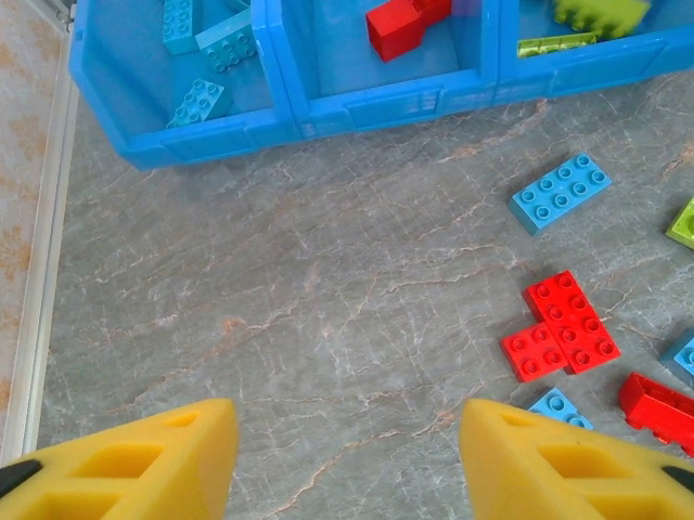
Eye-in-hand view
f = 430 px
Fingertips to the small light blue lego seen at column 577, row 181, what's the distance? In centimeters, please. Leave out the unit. 29.3
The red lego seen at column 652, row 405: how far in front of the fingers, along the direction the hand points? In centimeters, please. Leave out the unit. 12.1
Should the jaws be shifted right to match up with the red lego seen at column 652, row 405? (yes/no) Yes
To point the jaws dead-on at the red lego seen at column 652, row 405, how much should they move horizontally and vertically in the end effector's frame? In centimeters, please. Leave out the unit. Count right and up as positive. (18.0, -11.3)
